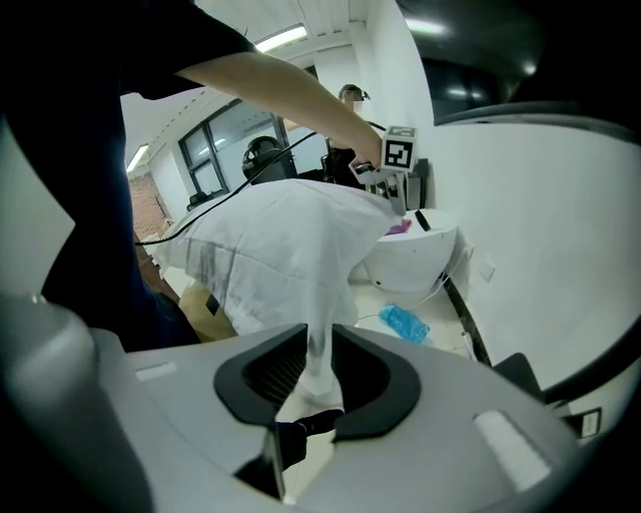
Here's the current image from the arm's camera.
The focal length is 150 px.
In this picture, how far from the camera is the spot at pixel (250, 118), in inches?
83.8 inches
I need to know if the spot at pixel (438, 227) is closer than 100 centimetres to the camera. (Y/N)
Y
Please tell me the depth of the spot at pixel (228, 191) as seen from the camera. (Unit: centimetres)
303.6 centimetres
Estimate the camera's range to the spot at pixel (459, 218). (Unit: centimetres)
72.2 centimetres
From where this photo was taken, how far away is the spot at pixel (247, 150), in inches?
29.2 inches
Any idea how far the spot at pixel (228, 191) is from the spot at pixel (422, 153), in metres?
3.635 metres
